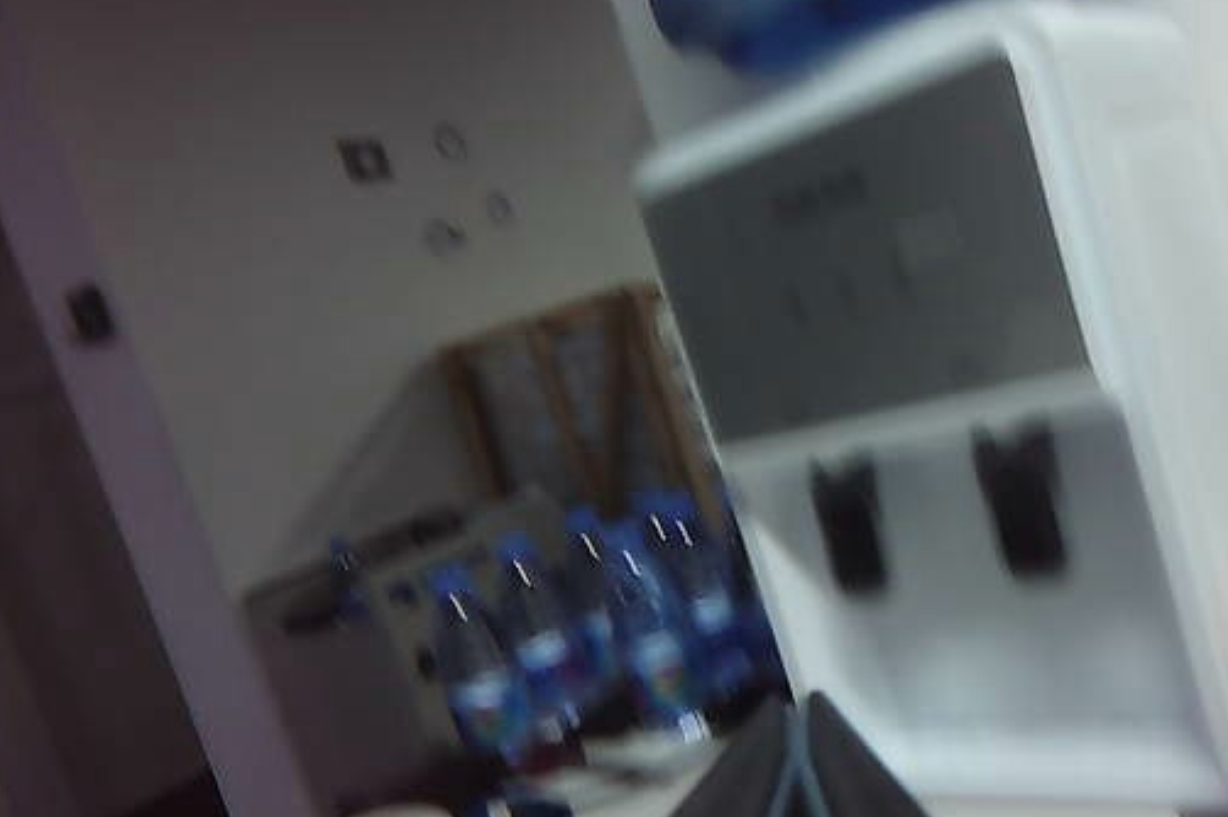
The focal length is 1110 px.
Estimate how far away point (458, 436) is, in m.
2.973
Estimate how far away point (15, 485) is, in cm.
343.6
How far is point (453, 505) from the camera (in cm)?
293.6
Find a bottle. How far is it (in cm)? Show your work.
Pixel: (485, 691)
Opposite edges: (442, 569), (511, 765)
Size in the image = sqrt((511 - 442)^2 + (765 - 569)^2) = 208 px
Actual size: about 17.1 cm
Depth = focal length * actual size / size in the image = 1110 * 17.1 / 208 = 91.3 cm
